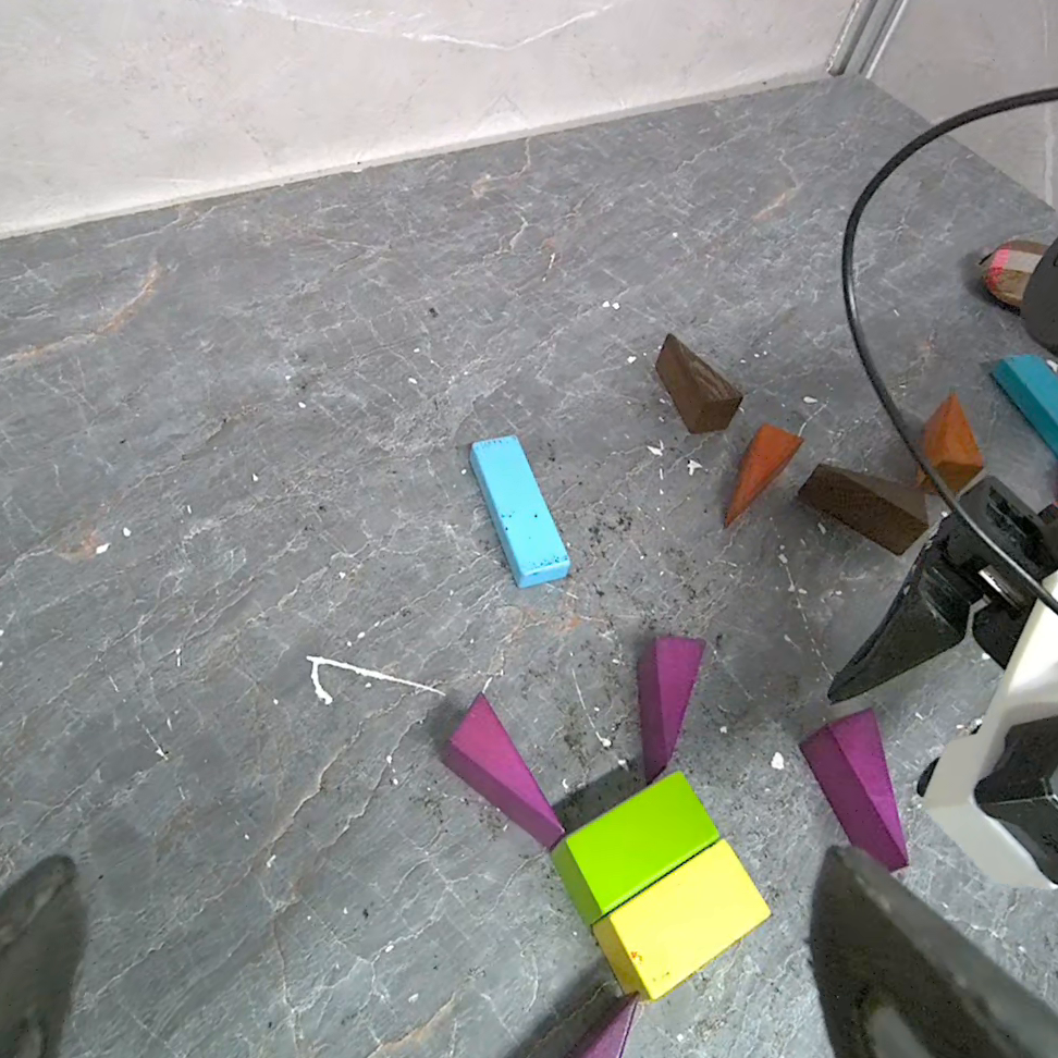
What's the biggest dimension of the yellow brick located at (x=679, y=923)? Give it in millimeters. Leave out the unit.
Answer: 64
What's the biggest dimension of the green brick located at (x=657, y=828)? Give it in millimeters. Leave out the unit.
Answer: 65
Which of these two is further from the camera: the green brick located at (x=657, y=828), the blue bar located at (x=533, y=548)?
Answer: blue bar
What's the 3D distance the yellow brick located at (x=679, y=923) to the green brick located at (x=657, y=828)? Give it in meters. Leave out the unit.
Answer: 0.032
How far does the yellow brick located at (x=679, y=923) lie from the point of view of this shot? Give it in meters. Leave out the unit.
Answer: 0.280
